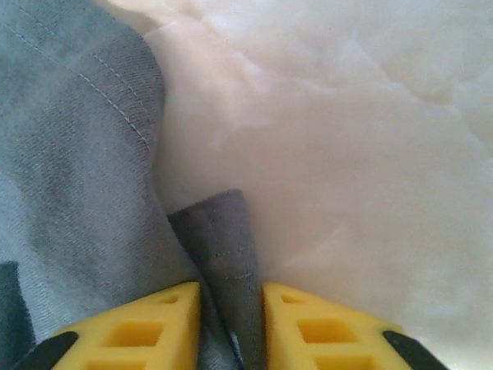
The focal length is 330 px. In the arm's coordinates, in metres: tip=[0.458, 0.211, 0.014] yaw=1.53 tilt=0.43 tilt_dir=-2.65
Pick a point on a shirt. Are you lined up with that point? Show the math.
Shirt: at (58, 139)
Going straight down, the gripper lands at: (231, 298)
Offset right in the image: about -0.049 m
Offset up in the image: about 0.046 m
Image right, in the arm's axes = (cos(yaw), sin(yaw)) = (cos(1.53), sin(1.53)) = (0.041, 0.999)
Image up, in the arm's axes = (-sin(yaw), cos(yaw)) = (-0.999, 0.041)
Move = offset right * image right + offset up * image up = -0.049 * (0.041, 0.999) + 0.046 * (-0.999, 0.041) = (-0.048, -0.047) m
New position = tip + move = (0.458, 0.211) + (-0.048, -0.047) = (0.410, 0.164) m
Length of the move = sqrt((-0.048)^2 + (-0.047)^2) = 0.067 m
Lined up (within 0.02 m)? 0.067 >= 0.02, so no
